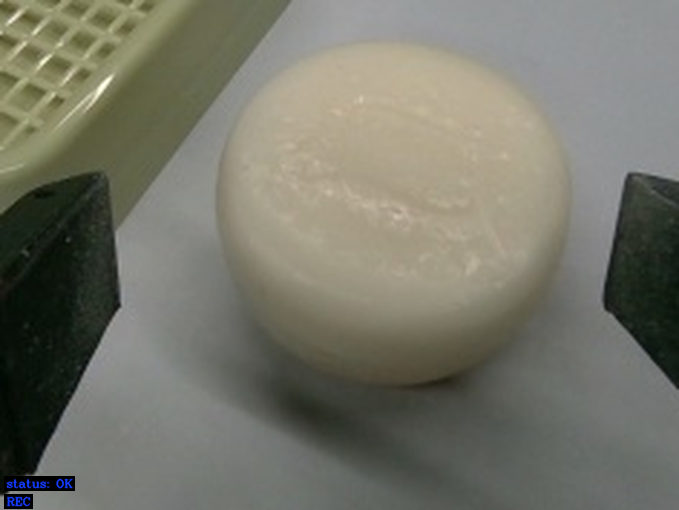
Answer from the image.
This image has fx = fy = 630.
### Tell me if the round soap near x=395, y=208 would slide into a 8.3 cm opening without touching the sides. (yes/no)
yes

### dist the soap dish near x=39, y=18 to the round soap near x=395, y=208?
11.4 cm

